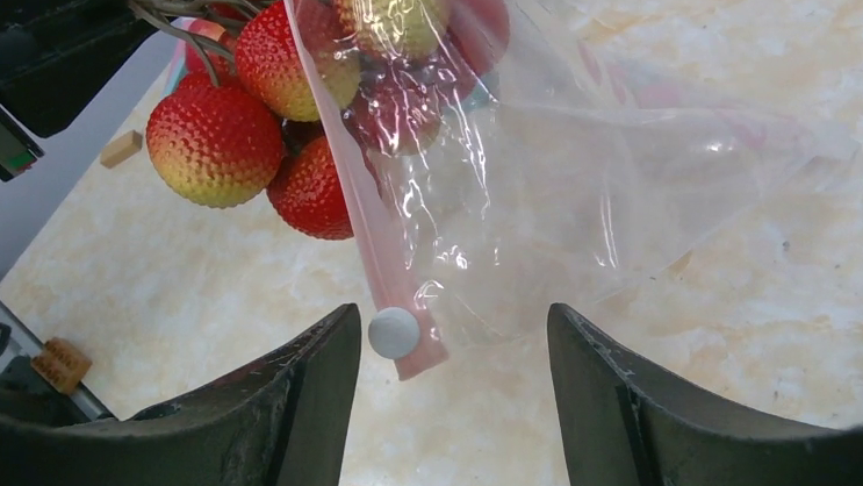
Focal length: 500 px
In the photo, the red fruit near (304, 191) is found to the left of the gripper.
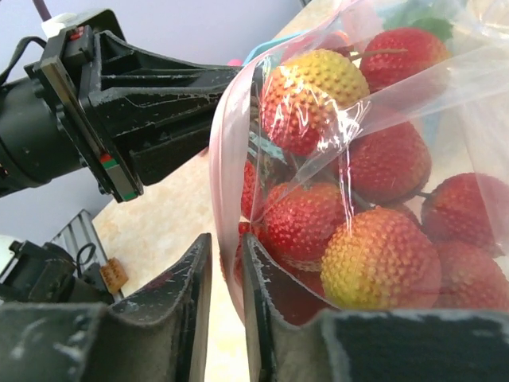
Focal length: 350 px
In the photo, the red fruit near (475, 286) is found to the right of the gripper.
